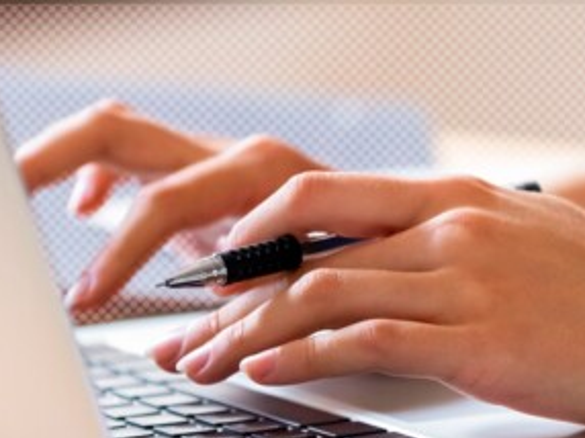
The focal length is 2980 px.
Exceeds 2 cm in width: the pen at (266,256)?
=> No
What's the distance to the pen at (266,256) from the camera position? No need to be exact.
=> The camera is 88 cm from the pen at (266,256).
